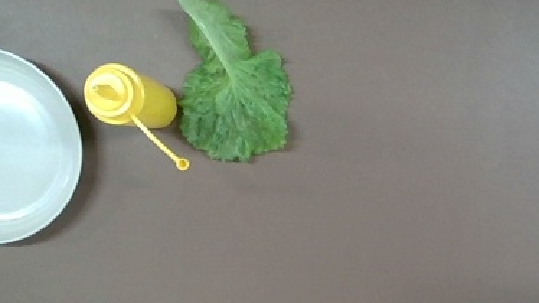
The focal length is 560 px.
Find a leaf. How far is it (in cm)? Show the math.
Pixel: (237, 93)
Edges: (234, 16), (237, 159)
Size in the image = √((237 - 234)² + (159 - 16)²) = 143 px
Real size ≈ 14.3 cm
Depth = focal length × real size / size in the image = 560 × 14.3 / 143 = 56.0 cm
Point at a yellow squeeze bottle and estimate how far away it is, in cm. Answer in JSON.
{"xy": [121, 97], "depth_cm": 43.4}
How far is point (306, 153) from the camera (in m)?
0.600
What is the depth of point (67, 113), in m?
0.560
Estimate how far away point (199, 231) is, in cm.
60.5
